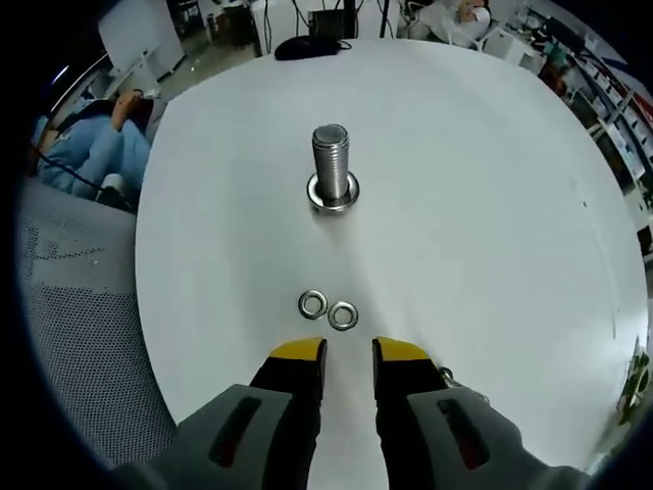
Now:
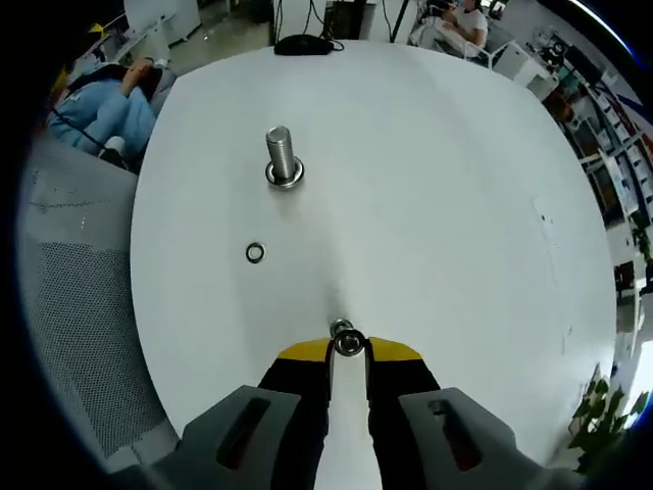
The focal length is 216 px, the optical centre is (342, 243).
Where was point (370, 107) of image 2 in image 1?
[402, 104]
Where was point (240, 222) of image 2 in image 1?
[280, 265]
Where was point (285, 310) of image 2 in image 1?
[366, 371]
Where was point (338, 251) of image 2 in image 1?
[419, 284]
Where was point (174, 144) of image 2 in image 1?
[172, 174]
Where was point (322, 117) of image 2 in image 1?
[353, 120]
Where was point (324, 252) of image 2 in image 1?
[404, 288]
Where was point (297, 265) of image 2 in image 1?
[373, 312]
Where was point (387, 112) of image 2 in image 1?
[421, 108]
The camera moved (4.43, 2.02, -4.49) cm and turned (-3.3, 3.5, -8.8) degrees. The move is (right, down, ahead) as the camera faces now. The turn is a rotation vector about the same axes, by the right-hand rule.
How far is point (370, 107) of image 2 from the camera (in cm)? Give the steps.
Match in image 1: (402, 104)
Lens distortion: too large to triangulate
Depth ≈ 24.8 cm
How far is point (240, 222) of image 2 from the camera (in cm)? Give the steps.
Match in image 1: (280, 265)
Lens distortion: too large to triangulate
Depth ≈ 18.8 cm
